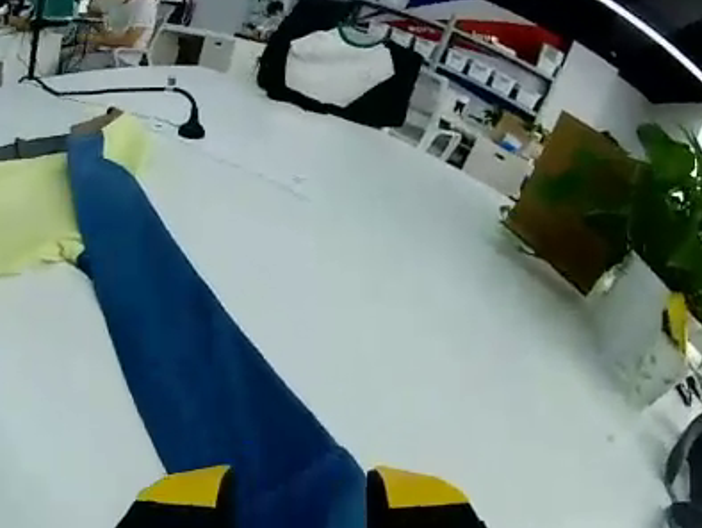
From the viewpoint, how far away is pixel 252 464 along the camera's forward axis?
0.15m

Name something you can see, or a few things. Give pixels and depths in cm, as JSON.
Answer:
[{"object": "blue sleeve", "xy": [211, 389], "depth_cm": 17.5}]

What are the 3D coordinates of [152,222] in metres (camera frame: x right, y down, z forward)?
(-0.148, -0.035, 0.255)

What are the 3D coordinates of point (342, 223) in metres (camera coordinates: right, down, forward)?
(-0.008, -0.042, 0.396)

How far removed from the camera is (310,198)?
419 millimetres

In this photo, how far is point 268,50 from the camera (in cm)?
99.6

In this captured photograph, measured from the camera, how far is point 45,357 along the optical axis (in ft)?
0.48

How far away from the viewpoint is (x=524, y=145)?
245.6cm

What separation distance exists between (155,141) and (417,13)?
5260 millimetres

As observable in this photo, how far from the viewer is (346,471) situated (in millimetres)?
155

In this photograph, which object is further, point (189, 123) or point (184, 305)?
point (189, 123)

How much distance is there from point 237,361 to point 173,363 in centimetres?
3.6

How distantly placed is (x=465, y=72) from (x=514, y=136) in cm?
218.0

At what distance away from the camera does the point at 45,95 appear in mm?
467

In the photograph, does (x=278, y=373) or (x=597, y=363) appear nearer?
(x=278, y=373)

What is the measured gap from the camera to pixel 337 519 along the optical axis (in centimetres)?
13.7

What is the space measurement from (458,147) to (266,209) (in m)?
2.54

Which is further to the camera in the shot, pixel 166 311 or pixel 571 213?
pixel 571 213
